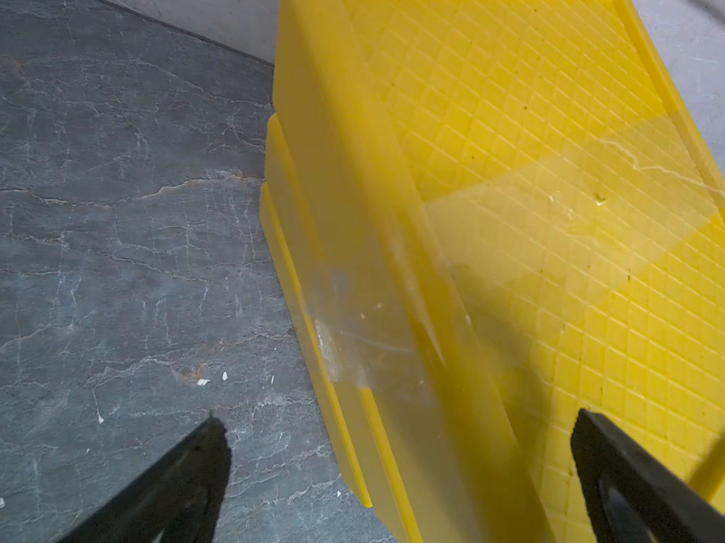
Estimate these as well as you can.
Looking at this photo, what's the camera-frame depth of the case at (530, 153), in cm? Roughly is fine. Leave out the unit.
13

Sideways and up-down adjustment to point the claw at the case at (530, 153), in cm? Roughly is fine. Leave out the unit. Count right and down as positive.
+5, -5

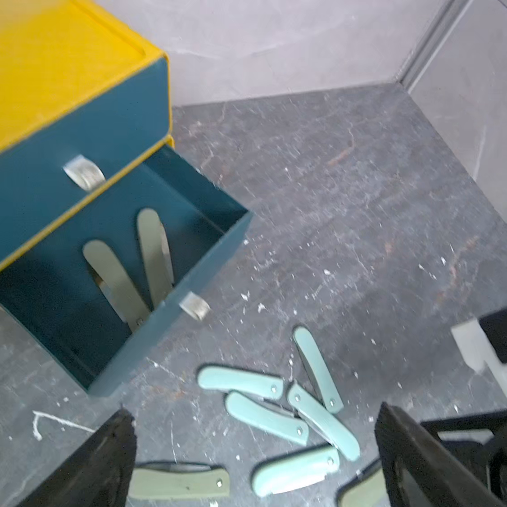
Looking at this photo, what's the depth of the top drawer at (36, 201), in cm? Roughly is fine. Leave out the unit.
19

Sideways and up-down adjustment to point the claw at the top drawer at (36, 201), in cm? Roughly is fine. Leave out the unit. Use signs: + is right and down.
-14, -3

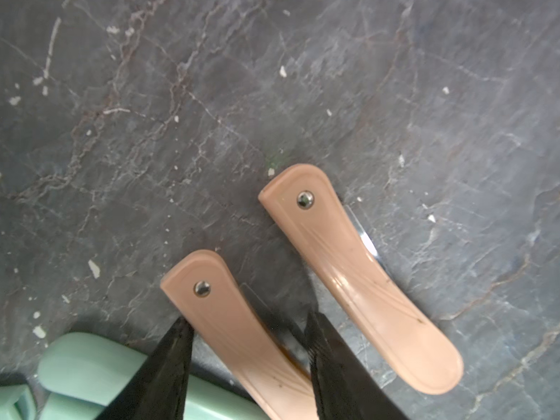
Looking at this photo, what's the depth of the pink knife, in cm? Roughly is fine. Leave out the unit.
8

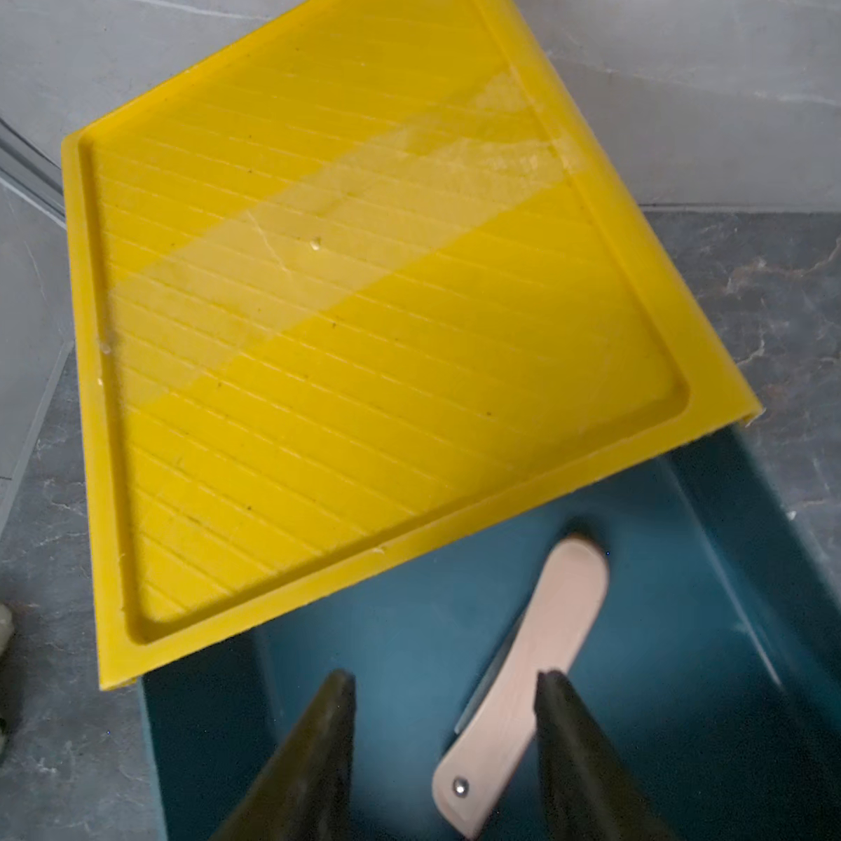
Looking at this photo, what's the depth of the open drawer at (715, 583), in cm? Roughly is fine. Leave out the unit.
16

